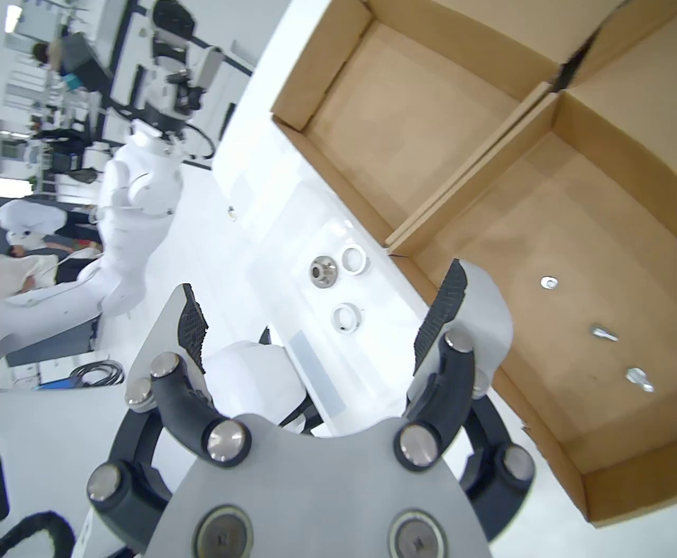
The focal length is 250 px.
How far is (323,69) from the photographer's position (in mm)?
393

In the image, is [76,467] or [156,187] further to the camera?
[156,187]

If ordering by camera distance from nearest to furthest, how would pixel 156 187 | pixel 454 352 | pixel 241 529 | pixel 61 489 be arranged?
pixel 241 529, pixel 454 352, pixel 61 489, pixel 156 187

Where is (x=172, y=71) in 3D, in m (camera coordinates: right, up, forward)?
(-0.195, 0.259, 0.315)

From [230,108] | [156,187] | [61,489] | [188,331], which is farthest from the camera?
[230,108]

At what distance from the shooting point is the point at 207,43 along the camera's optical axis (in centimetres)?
62.5

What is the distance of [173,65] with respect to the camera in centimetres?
31.9

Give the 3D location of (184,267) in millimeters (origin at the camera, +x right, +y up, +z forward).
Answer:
(-1411, 31, 2582)

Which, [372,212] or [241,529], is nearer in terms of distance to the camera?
[241,529]

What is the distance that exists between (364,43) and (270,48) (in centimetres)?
25.7

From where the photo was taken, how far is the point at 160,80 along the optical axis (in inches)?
12.26

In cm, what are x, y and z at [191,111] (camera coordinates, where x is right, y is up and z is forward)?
(-17.7, 21.4, 33.4)

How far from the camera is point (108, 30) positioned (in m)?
0.495

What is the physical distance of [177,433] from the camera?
0.202ft

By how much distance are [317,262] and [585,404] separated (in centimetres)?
38.0

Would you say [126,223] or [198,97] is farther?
[126,223]

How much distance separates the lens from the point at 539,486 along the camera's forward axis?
0.251 meters

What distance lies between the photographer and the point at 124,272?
1.571ft

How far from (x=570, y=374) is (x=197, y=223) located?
2.707 metres

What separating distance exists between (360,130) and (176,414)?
16.78 inches

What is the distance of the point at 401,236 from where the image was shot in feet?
0.945

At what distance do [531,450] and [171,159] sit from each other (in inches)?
23.50

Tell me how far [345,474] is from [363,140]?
1.376ft
